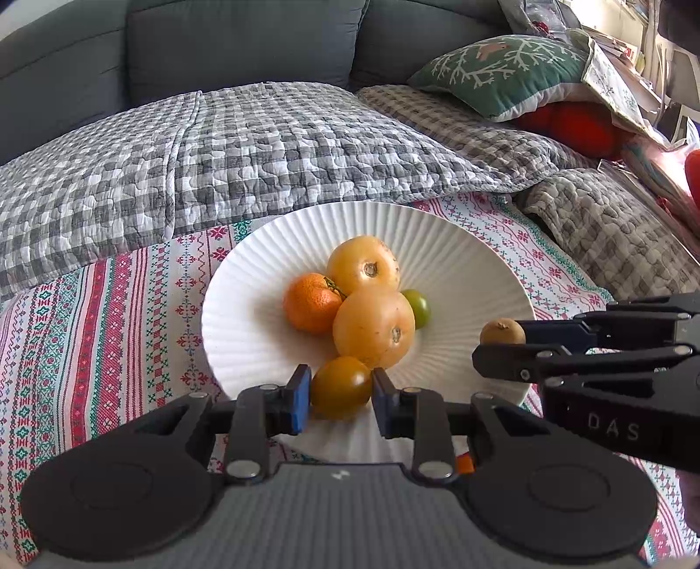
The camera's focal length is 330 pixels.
- the spot at pixel (x=449, y=59) vs the spot at pixel (x=354, y=340) nearer: The spot at pixel (x=354, y=340).
- the spot at pixel (x=417, y=514) vs the spot at pixel (x=304, y=47) nearer: The spot at pixel (x=417, y=514).
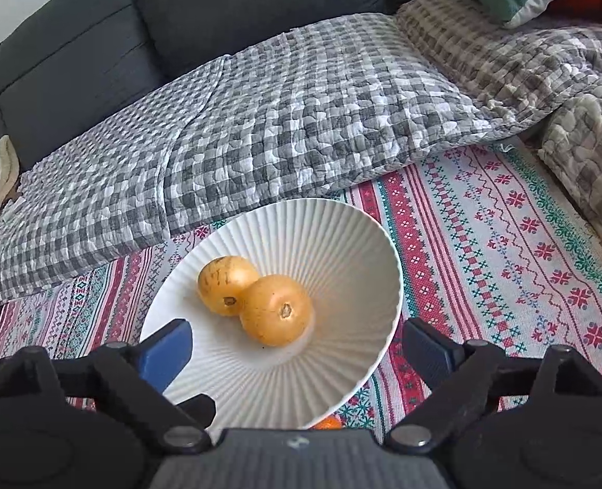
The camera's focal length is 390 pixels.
- the spot at pixel (x=516, y=62) vs the spot at pixel (x=155, y=12) nearer: The spot at pixel (x=516, y=62).
- the spot at pixel (x=18, y=171) vs the spot at pixel (x=244, y=133) nearer: The spot at pixel (x=244, y=133).
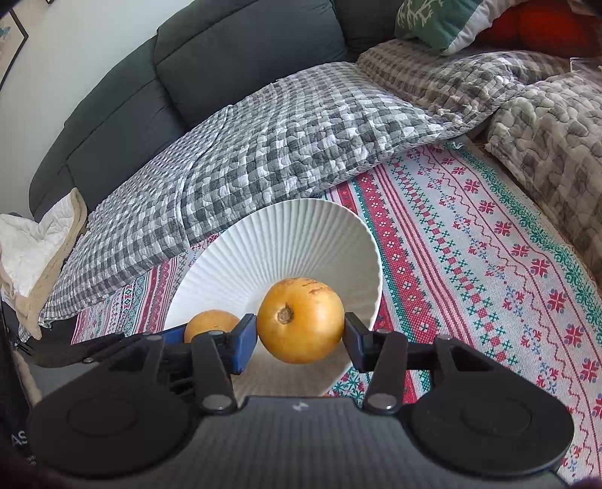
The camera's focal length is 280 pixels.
- the spot at pixel (x=412, y=85) vs the spot at pixel (x=301, y=236) nearer: The spot at pixel (x=301, y=236).
- the spot at pixel (x=356, y=50) vs the spot at pixel (x=174, y=194) nearer: The spot at pixel (x=174, y=194).
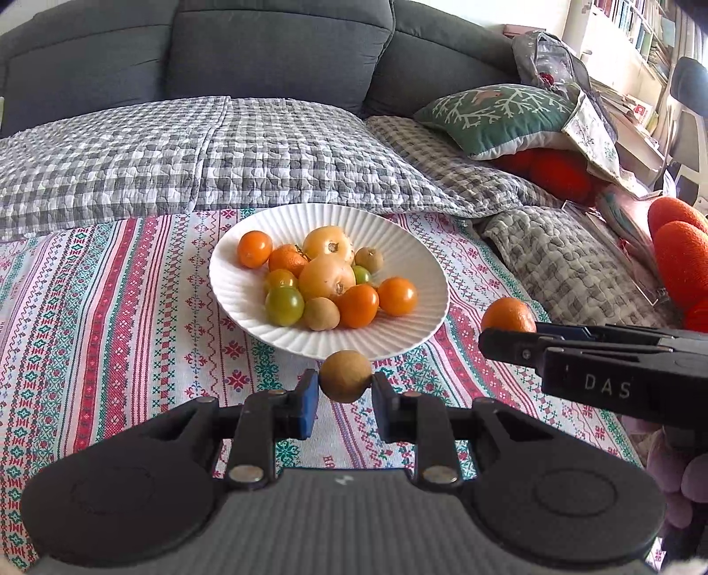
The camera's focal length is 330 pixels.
- the spot at pixel (x=267, y=253) vs the spot at pixel (x=194, y=555) nearer: The spot at pixel (x=194, y=555).
- the spot at pixel (x=474, y=40) vs the spot at pixel (x=171, y=422) nearer: The spot at pixel (x=171, y=422).
